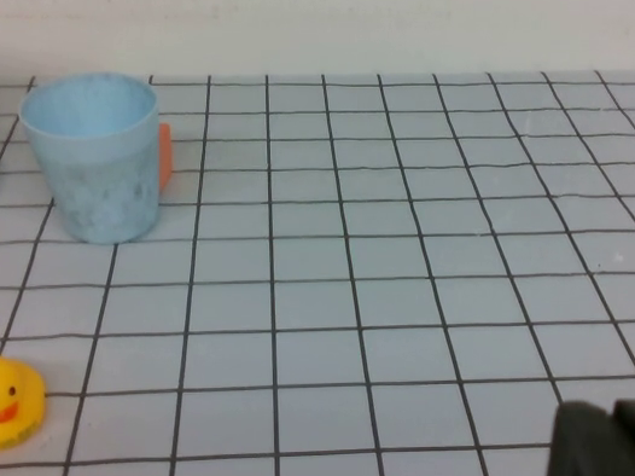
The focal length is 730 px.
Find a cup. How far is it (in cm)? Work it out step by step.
Location: (89, 122)
Edge pixels: (87, 74), (91, 242)
Size in pixels = √((91 − 87)² + (242 − 74)²) = 168 px
Actual size ≈ 10.2 cm
Depth = focal length × actual size ÷ size in pixels = 730 × 10.2 ÷ 168 = 44.3 cm
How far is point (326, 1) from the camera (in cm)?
56.2
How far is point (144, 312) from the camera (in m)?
0.399
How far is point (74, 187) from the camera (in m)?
0.415
